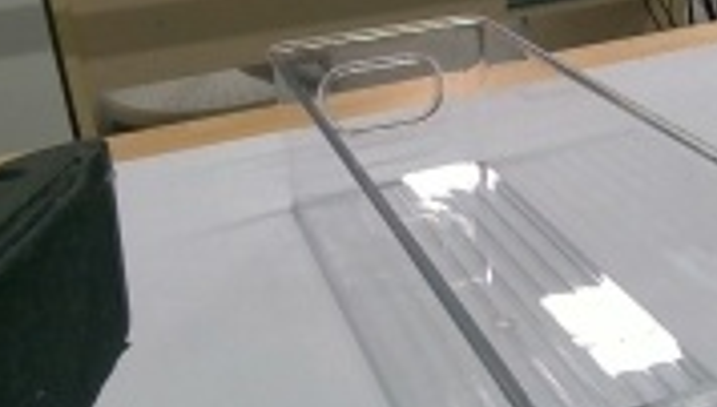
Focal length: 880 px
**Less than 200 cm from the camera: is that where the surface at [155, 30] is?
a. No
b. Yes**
b

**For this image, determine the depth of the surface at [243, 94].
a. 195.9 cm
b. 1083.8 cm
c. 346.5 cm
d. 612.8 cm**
a

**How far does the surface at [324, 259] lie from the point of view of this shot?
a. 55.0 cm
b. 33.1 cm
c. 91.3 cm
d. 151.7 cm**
b

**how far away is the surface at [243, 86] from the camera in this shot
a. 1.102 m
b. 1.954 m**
b

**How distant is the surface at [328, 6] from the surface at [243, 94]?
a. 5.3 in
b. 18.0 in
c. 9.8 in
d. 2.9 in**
b

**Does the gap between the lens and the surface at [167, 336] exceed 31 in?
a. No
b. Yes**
a

